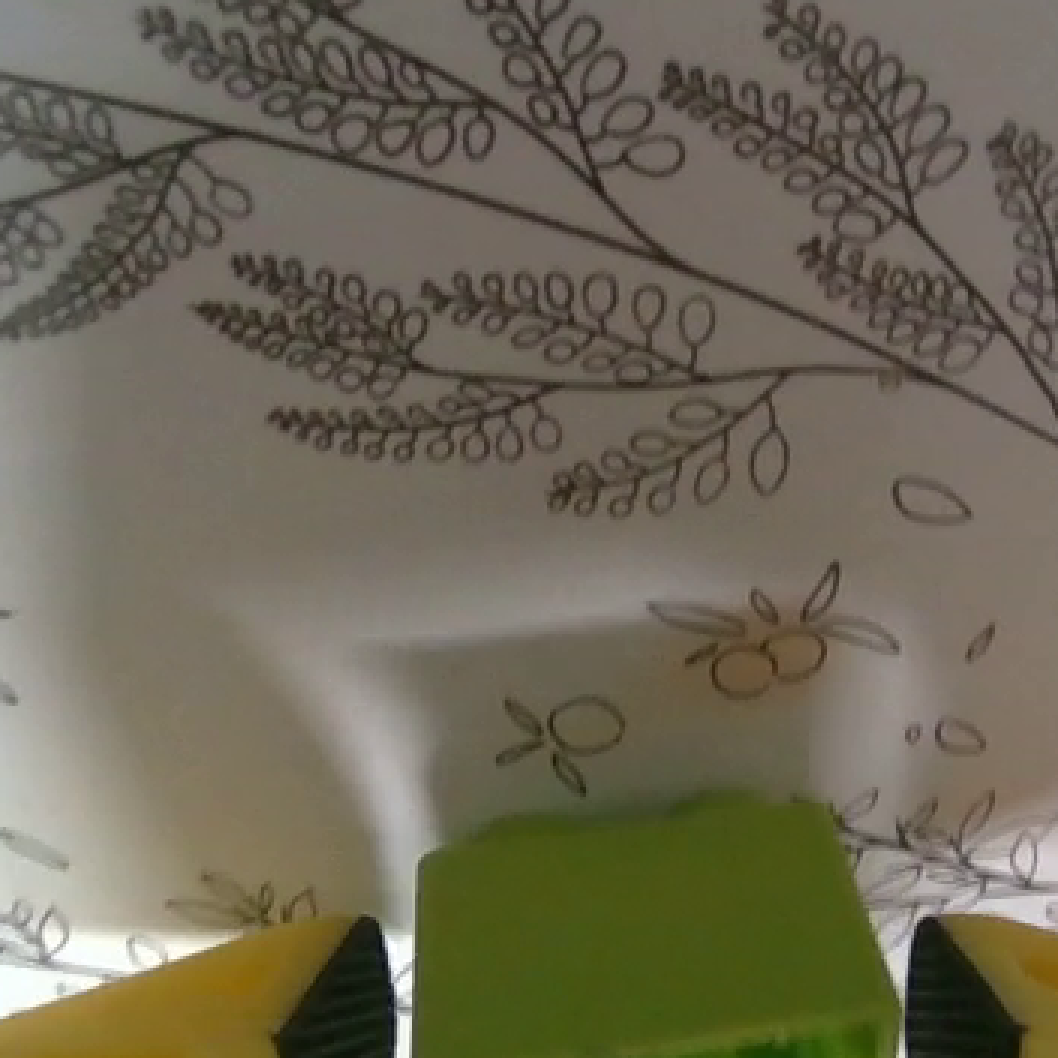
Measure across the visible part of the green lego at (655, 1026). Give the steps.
True size ≈ 3.2 cm
Edge pixels: (413, 1026), (897, 1026)
Size in pixels = 897 - 413 = 484 px
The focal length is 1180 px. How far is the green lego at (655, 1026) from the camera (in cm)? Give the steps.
Distance = focal length · true size / size in pixels = 1180 · 3.2 / 484 = 7.8 cm
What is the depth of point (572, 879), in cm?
8.7
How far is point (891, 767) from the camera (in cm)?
9.7
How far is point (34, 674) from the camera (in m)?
0.081
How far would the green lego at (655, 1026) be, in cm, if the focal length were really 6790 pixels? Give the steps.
Distance = focal length · true size / size in pixels = 6790 · 3.2 / 484 = 44.9 cm
